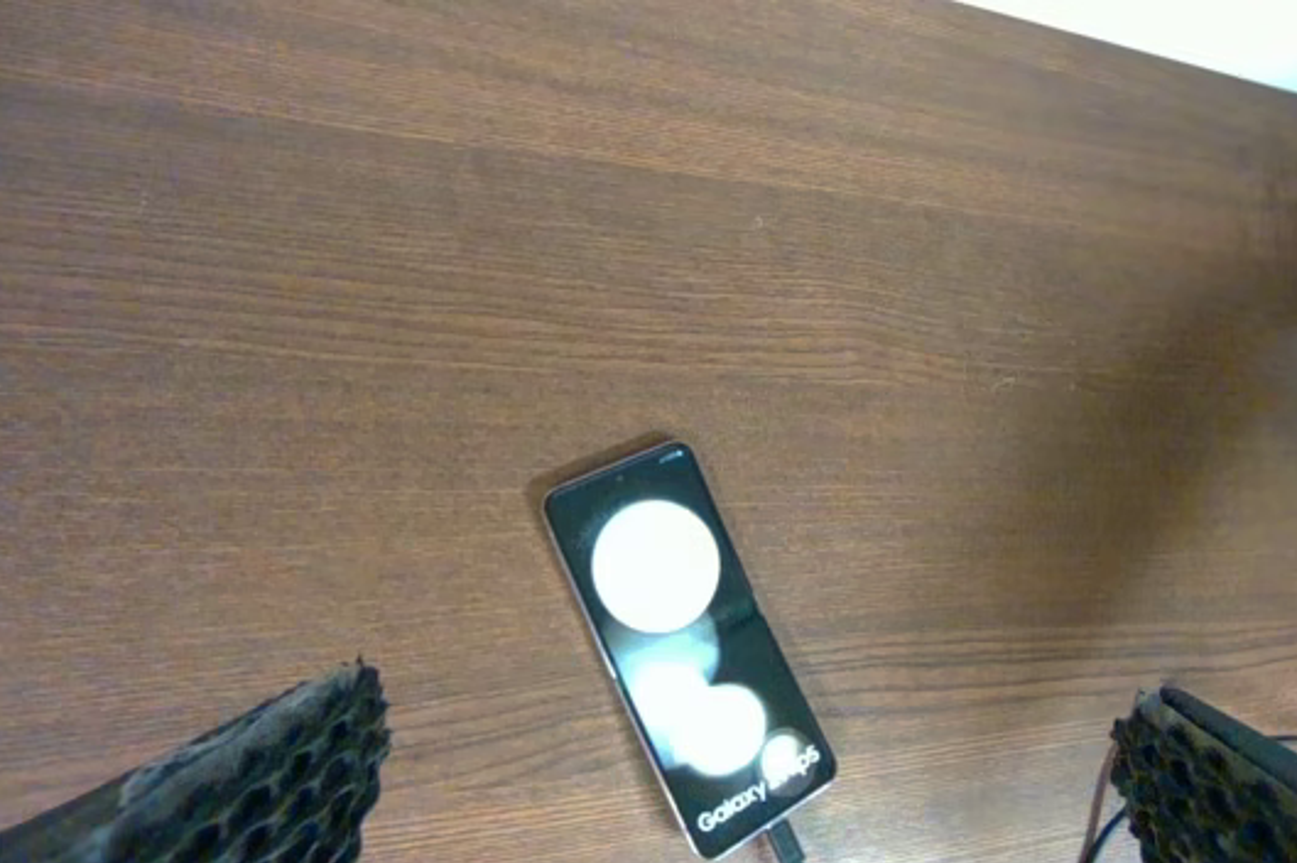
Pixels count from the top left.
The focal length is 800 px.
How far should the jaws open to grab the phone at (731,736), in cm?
6.9 centimeters.

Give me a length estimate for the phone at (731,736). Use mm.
164 millimeters.

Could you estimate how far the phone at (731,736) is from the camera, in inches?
13.2 inches.

